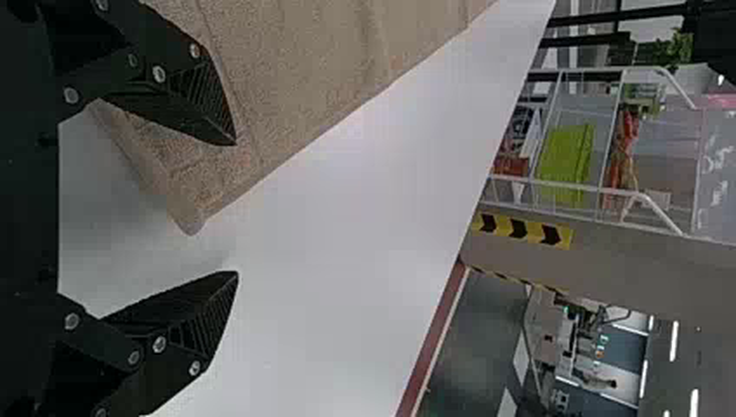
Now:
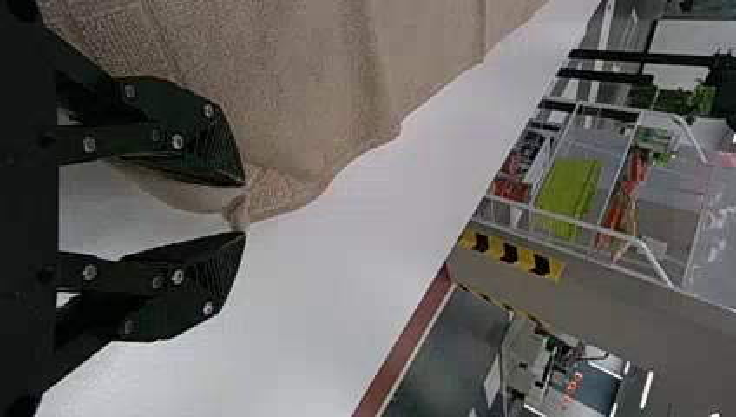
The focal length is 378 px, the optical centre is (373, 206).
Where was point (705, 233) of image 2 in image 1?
[705, 177]
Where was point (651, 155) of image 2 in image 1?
[641, 110]
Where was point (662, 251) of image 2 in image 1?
[666, 201]
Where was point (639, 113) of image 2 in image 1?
[622, 71]
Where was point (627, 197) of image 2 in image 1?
[624, 154]
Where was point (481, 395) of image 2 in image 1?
[512, 373]
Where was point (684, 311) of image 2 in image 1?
[698, 257]
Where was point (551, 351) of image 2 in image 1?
[573, 319]
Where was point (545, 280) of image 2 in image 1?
[557, 249]
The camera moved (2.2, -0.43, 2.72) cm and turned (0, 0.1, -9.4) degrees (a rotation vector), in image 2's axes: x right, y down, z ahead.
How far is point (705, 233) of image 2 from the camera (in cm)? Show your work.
Match in image 1: (705, 177)
Lens distortion: small
Without the rotation = (705, 177) rotated by (0, -0.1, 9.4) degrees = (704, 232)
Parallax in x = 704 - 705 = -1 px, too small to triangulate
Depth by eye ≈ 159.6 cm
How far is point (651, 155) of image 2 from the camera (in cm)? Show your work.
Match in image 1: (641, 110)
Lens distortion: small
Without the rotation = (641, 110) rotated by (0, -0.1, 9.4) degrees = (652, 155)
Parallax in x = 652 - 651 = 1 px, too small to triangulate
Depth by eye ≈ 176.4 cm
